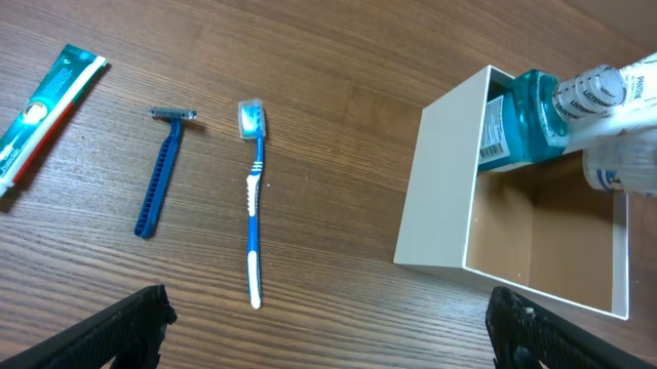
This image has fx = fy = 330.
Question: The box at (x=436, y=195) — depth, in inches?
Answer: 12.1in

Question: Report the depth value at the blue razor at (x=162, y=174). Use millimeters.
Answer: 279mm

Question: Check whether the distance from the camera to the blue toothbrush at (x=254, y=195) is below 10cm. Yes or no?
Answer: No

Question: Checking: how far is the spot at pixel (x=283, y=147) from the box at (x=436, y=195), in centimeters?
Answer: 15.2cm

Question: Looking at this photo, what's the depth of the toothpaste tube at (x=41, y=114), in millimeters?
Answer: 251mm

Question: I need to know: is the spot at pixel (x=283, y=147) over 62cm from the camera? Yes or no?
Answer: No

